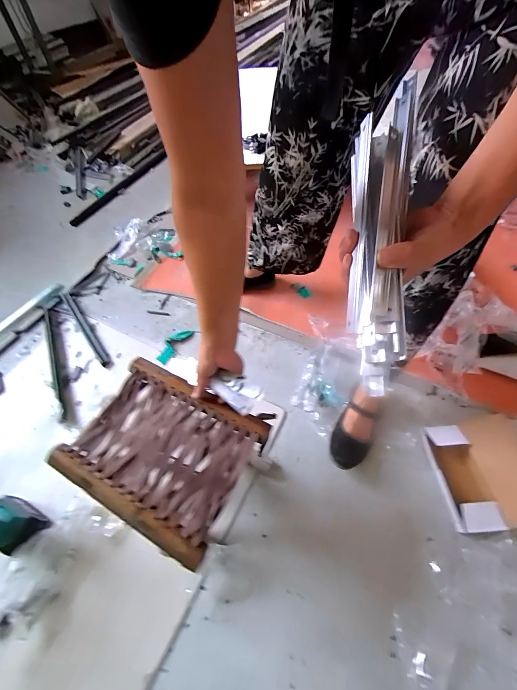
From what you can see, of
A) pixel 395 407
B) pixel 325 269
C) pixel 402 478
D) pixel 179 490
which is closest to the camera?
pixel 179 490

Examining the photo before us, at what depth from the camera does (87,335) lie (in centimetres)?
100.9

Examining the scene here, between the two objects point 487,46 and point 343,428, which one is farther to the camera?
point 343,428

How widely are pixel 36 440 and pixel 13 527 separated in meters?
0.256

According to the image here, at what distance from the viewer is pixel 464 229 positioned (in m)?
0.305

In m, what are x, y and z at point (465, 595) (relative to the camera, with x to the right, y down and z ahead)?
(0.393, 0.474, 0.567)

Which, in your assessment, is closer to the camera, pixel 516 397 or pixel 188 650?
pixel 188 650

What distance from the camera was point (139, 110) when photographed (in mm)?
1996

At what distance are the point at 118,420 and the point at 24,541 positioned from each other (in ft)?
1.164

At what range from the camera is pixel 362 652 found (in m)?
0.550

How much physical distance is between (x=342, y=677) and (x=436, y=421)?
565mm

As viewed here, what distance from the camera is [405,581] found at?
593 mm

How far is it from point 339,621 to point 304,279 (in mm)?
908

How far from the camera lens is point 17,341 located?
1.004 metres

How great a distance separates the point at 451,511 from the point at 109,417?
0.733 meters

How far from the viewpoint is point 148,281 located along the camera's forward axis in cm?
118.0

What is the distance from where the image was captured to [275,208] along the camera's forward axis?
709 millimetres

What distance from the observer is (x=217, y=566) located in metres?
0.619

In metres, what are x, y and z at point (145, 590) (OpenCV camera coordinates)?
(-0.232, 0.503, 0.612)

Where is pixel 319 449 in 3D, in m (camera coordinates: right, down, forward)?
(0.155, 0.268, 0.764)

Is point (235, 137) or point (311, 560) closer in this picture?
point (235, 137)

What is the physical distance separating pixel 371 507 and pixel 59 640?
0.674 m

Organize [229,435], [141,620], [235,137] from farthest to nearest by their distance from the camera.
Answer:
[141,620]
[229,435]
[235,137]
